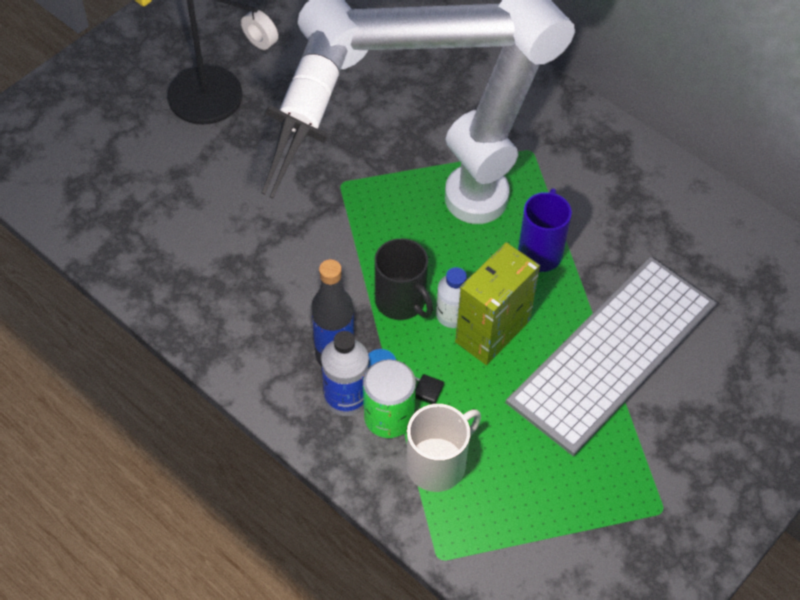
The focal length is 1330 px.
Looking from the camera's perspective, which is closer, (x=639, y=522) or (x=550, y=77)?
(x=639, y=522)

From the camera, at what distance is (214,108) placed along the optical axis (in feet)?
7.50

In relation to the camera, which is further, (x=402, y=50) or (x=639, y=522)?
(x=402, y=50)

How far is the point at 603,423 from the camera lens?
1.97 meters

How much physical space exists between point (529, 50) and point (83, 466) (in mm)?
1522

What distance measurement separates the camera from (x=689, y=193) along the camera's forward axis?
87.31 inches

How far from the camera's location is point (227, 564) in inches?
109.71

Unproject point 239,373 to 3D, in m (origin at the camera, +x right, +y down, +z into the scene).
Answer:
(-0.243, 0.111, 2.018)

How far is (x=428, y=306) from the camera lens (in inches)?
78.81

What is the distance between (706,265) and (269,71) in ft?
2.73

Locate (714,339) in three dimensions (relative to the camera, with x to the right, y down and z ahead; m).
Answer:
(0.487, 0.061, 2.063)

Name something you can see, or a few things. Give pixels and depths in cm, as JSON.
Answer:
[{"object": "keyboard", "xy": [610, 355], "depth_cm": 202.4}]

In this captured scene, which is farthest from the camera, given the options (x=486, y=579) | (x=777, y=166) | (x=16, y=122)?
(x=16, y=122)

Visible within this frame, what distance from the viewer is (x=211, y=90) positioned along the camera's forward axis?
7.572 feet

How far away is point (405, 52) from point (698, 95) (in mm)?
536

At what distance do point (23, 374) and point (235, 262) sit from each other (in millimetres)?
1101

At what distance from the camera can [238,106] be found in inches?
90.55

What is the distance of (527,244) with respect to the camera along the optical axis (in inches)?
82.01
